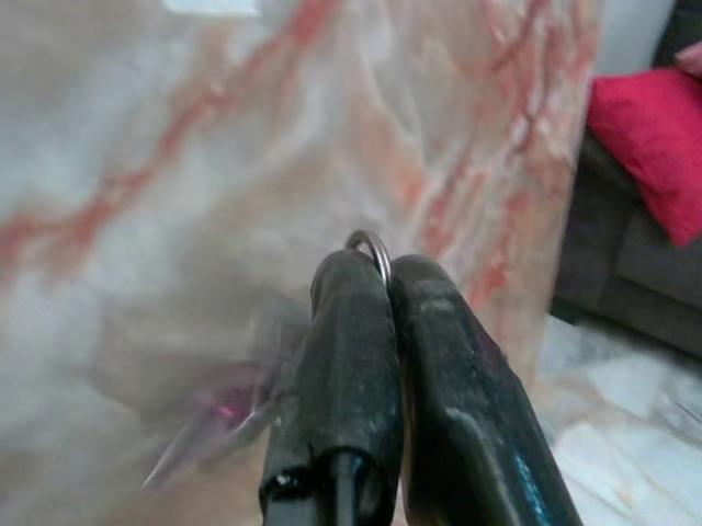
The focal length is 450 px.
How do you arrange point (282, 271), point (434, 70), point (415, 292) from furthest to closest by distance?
point (434, 70) → point (282, 271) → point (415, 292)

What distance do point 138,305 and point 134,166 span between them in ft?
0.15

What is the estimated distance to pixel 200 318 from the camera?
0.17 m

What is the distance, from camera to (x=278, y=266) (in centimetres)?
18.9

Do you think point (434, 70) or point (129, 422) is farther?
point (434, 70)

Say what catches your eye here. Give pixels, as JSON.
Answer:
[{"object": "thin metal key ring", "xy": [371, 244]}]

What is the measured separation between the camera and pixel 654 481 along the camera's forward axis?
0.86 m

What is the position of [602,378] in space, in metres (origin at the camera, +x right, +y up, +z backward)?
(0.608, -0.294, -1.052)

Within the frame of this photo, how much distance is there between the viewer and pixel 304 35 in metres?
0.17

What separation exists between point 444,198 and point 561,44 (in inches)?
7.24

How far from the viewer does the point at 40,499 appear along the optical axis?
0.469 ft

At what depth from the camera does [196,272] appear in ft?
0.52

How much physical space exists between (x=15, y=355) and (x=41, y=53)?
81 millimetres

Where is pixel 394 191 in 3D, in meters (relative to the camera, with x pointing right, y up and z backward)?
(0.025, 0.035, -0.239)

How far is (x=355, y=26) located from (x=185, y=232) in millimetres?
110

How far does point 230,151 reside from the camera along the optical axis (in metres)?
0.16

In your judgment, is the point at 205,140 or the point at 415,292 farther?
the point at 205,140

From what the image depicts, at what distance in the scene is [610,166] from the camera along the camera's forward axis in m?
0.94
